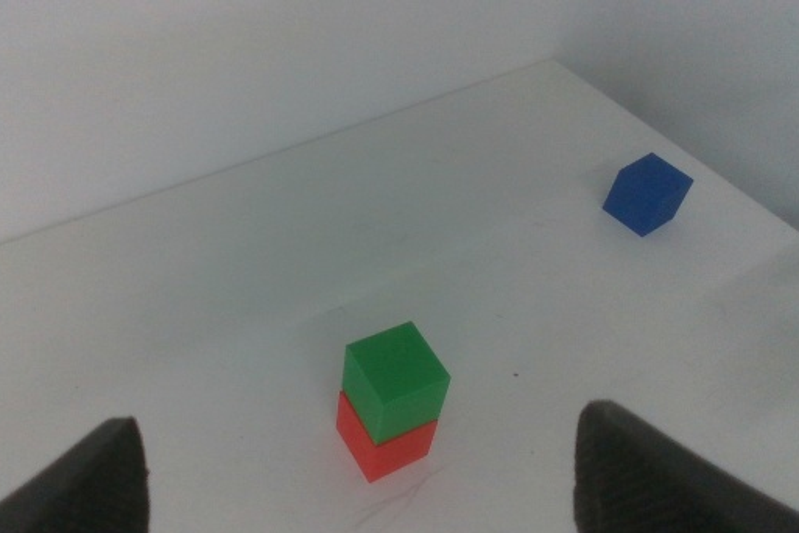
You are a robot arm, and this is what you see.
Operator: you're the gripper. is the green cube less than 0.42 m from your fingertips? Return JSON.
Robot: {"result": true}
